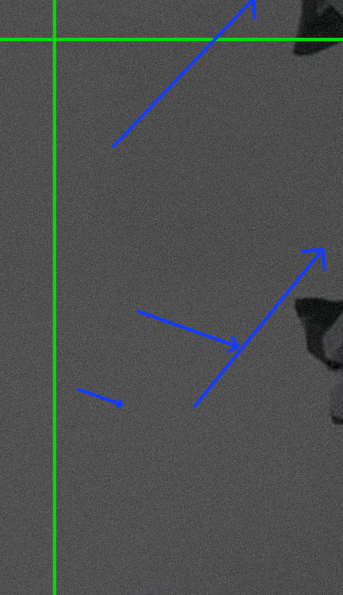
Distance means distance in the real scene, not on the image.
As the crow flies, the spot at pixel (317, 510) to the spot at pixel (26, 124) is 47.0 cm.
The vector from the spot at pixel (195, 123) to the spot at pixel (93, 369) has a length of 25.1 cm.
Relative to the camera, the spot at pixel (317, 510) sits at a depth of 64.0 cm.
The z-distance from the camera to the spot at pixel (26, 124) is 54.0 cm.
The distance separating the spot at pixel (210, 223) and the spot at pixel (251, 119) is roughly 10.7 cm.
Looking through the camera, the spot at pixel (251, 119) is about 56.5 cm away.
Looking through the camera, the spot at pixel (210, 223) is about 57.7 cm away.
